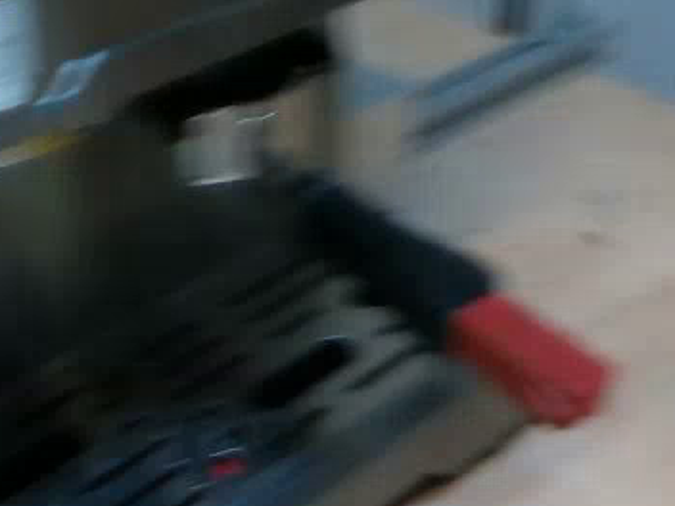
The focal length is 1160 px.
Identify whichever of the drip tray located at column 129, row 495 and the table located at column 649, row 209 lies farther from the camera.
It's the table.
Is the metal holder located at column 234, row 131 nearer to the camera than pixel column 633, row 424, or the other way round?
I'd say the metal holder located at column 234, row 131.
How far away does pixel column 593, row 267 sit from the point where this was shot?
The depth is 25 inches.
What's the z-distance of pixel column 39, row 432 from the camera?
Depth: 17 inches.
Camera-to-pixel column 405, row 211 range?
It's about 26 inches away.
